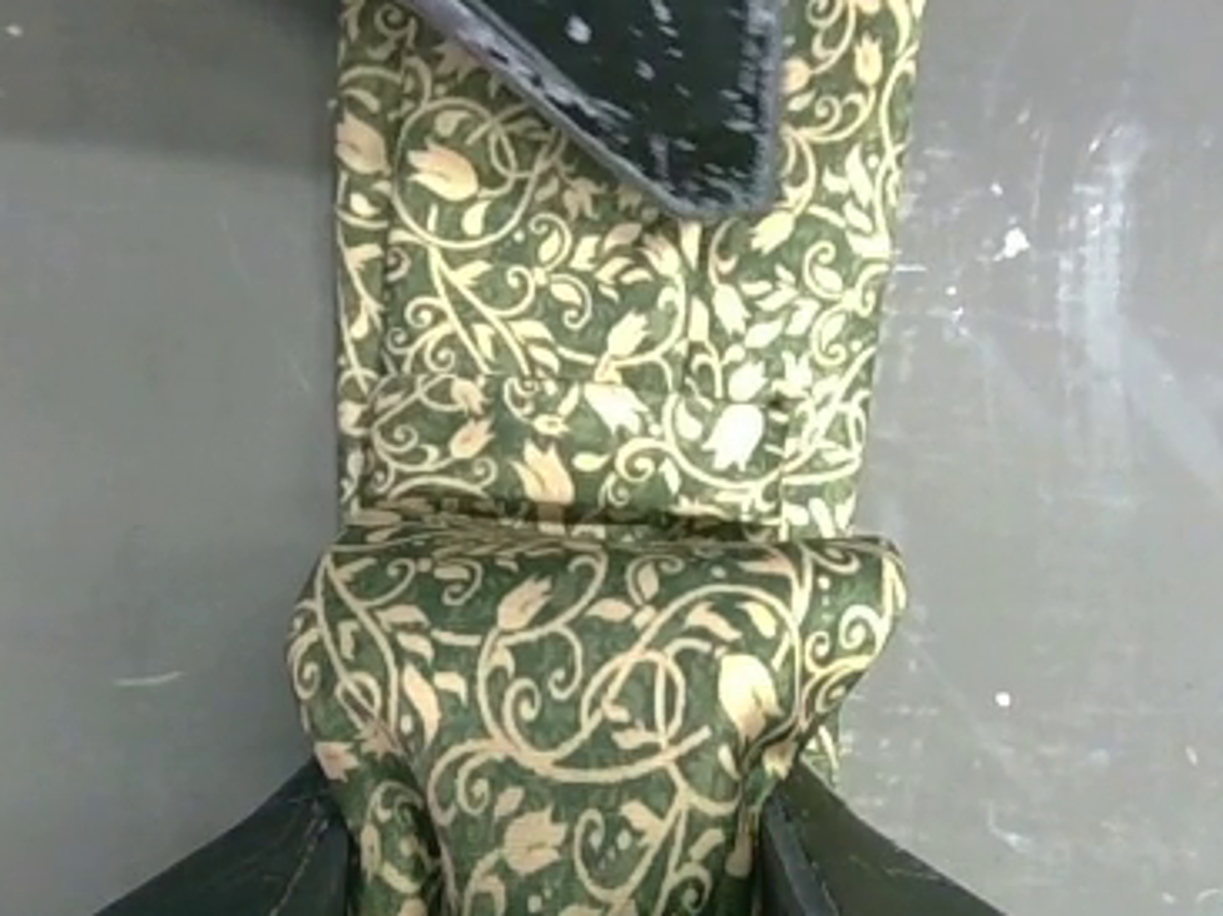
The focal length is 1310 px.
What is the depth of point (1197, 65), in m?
0.156
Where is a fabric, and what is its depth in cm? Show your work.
Pixel: (606, 396)
Endpoints: (343, 485), (851, 511)
Span in the image = sqrt((851 - 343)^2 + (511 - 485)^2) = 509 px
True span ≈ 5.9 cm
Distance = focal length * true span / span in the image = 1310 * 5.9 / 509 = 15.2 cm
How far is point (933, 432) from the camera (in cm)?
15.7
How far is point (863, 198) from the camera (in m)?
0.150
